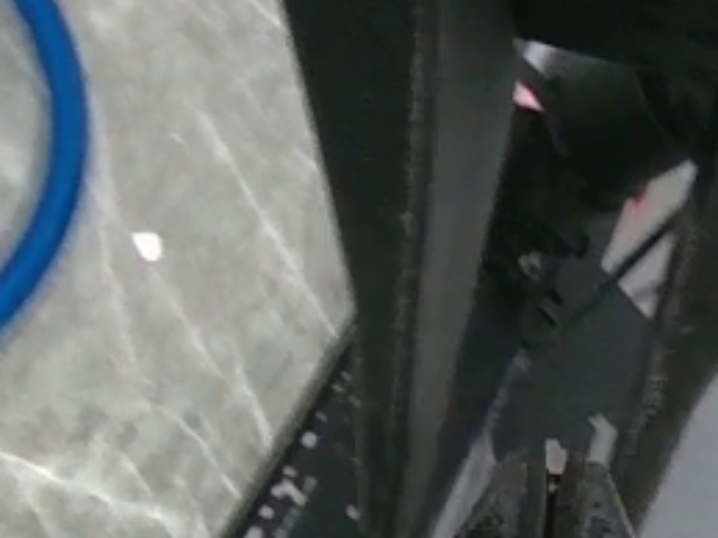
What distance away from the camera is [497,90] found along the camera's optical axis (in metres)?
0.157

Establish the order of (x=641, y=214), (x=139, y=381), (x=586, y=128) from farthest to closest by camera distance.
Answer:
(x=641, y=214) → (x=586, y=128) → (x=139, y=381)

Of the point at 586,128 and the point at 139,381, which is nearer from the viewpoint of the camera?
the point at 139,381

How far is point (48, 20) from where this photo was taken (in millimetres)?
418

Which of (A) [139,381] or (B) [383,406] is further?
(A) [139,381]

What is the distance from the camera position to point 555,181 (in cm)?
53.7

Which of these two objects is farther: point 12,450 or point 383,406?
point 12,450

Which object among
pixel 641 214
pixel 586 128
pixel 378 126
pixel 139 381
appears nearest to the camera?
pixel 378 126

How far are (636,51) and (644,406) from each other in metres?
0.049

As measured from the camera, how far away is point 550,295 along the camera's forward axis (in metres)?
0.512

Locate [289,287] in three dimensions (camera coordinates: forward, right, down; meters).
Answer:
(0.447, -0.023, 0.007)

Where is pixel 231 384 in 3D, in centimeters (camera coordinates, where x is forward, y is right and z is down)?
(42.0, -4.1, 3.9)

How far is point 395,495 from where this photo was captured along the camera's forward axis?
159 millimetres

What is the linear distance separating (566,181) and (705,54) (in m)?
0.394

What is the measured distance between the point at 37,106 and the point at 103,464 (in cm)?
11.8

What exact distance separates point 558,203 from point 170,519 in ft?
0.765

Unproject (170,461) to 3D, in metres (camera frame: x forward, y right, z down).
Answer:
(0.397, -0.058, 0.062)

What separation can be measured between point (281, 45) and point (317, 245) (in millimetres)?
82

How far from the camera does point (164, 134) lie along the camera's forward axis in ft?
1.444

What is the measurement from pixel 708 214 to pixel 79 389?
11.58 inches

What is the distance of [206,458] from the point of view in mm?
405

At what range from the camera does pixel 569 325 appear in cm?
51.6

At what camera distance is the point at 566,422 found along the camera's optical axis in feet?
1.638
